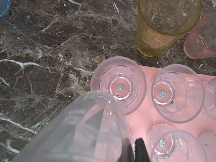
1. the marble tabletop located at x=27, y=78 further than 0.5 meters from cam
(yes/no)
No
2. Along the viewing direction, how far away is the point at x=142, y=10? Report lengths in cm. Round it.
16 centimeters
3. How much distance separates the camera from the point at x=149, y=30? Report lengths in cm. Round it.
16 centimeters
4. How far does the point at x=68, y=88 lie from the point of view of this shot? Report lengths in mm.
302 millimeters
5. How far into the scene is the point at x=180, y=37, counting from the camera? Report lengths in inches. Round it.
6 inches
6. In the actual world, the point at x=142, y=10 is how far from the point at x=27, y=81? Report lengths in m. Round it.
0.27 meters
